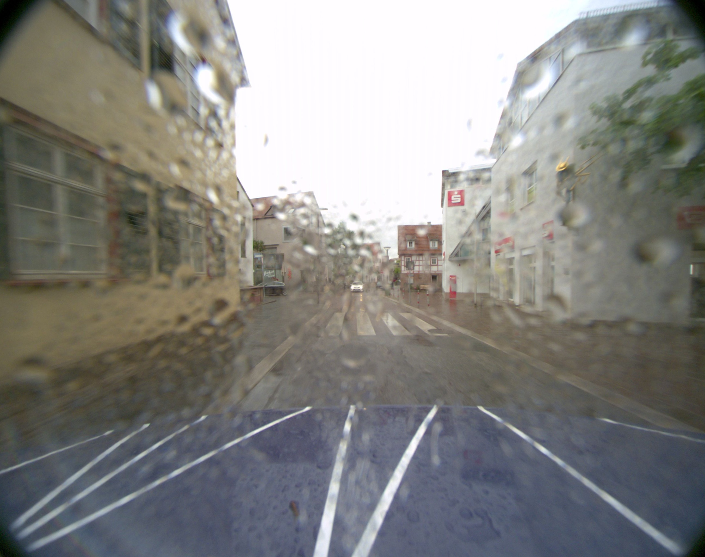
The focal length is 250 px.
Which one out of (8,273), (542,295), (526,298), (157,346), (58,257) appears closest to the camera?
(8,273)

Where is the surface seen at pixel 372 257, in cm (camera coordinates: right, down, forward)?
(579, -768, 7871)

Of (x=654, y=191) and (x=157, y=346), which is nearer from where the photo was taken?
(x=157, y=346)

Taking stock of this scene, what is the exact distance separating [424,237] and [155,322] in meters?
39.1

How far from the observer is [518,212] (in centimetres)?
1189

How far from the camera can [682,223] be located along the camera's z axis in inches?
278

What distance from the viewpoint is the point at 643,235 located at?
7.31 meters

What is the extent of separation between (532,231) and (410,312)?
646 centimetres

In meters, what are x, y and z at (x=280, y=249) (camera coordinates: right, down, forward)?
(-11.23, -4.85, 37.62)

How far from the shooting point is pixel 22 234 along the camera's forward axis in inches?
99.2

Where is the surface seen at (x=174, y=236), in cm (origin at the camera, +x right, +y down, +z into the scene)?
(-322, -80, 444)

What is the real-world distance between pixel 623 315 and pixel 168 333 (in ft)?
38.6

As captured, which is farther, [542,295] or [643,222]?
[542,295]

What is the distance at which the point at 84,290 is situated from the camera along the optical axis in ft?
9.94

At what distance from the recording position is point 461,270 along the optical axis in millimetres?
19297

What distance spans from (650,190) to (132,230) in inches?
495

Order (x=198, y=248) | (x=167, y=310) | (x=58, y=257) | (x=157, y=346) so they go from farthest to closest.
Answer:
(x=198, y=248)
(x=167, y=310)
(x=157, y=346)
(x=58, y=257)

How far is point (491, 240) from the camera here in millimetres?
15970

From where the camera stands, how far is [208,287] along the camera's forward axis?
5384mm

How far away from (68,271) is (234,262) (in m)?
3.58

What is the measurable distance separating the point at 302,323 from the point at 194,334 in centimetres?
472

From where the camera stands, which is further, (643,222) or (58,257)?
(643,222)

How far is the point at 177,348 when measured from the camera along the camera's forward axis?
435 centimetres
